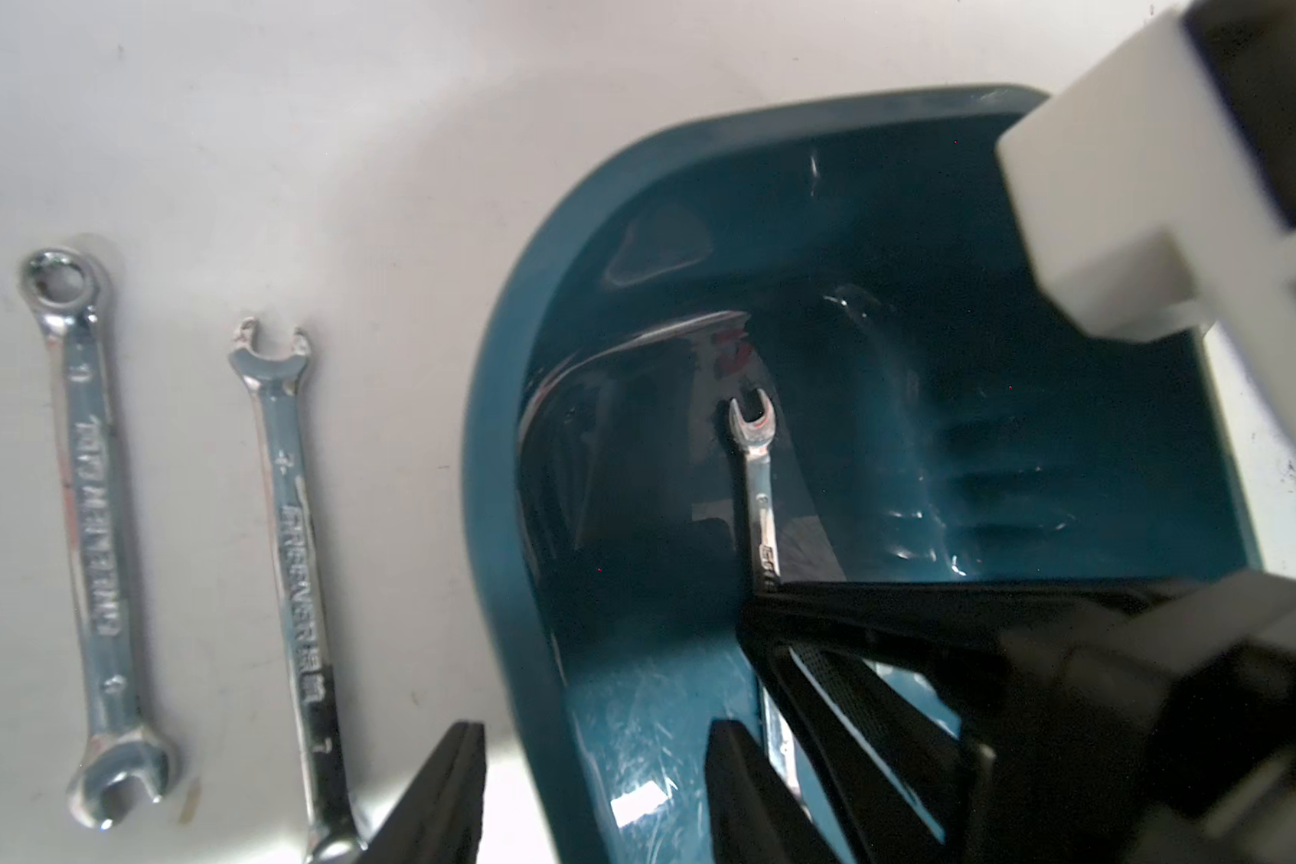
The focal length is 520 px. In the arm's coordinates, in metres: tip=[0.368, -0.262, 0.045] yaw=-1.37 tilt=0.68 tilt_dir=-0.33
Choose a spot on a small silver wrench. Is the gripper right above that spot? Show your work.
Small silver wrench: pixel (753, 435)
Where the gripper would land: (556, 691)
Gap right in the image ≈ 0.053 m
Gap up in the image ≈ 0.059 m
Image right, in the arm's axes = (cos(yaw), sin(yaw)) = (cos(-1.37), sin(-1.37)) = (0.199, -0.980)
Image up, in the arm's axes = (-sin(yaw), cos(yaw)) = (0.980, 0.199)
Move = gap right * image right + gap up * image up = 0.053 * (0.199, -0.980) + 0.059 * (0.980, 0.199) = (0.068, -0.040) m
Goal = tip + move = (0.368, -0.262) + (0.068, -0.040) = (0.436, -0.302) m
Length of the move = sqrt(0.068^2 + (-0.040)^2) = 0.079 m
Lined up (within 0.02 m)? 0.079 >= 0.02, so no
